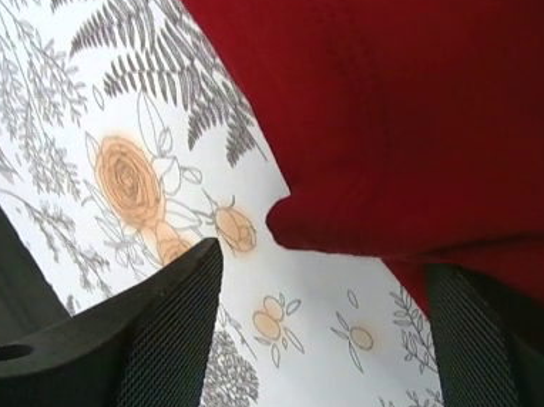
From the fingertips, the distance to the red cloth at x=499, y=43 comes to 70 mm.
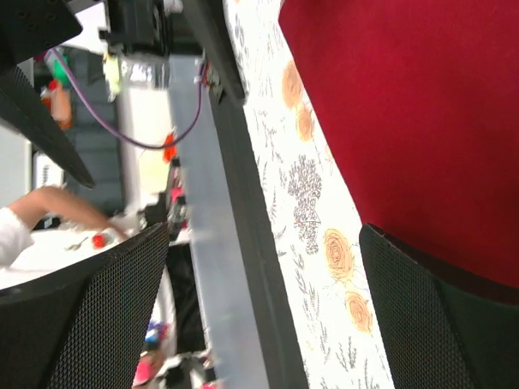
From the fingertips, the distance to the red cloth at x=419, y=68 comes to 96 mm.
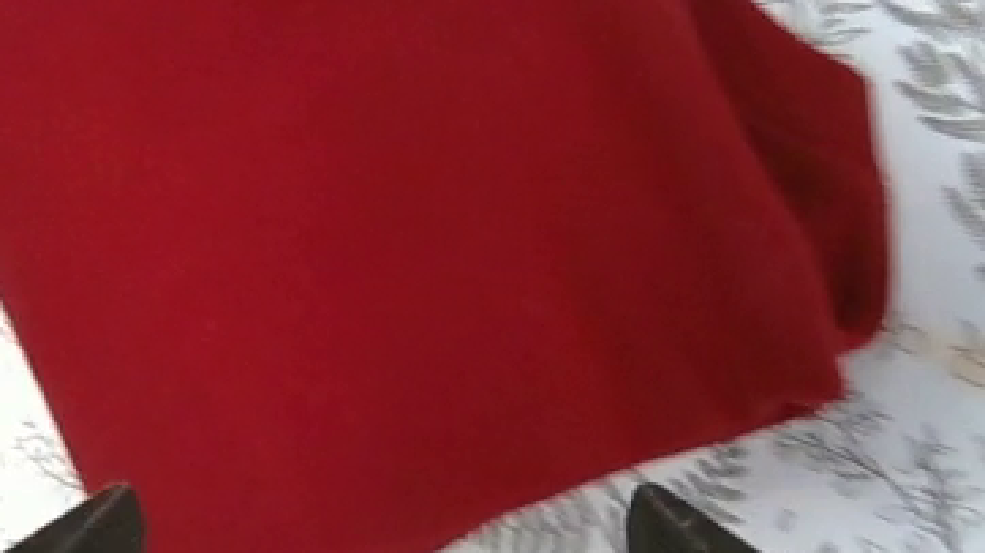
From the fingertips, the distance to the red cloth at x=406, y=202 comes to 136 mm.
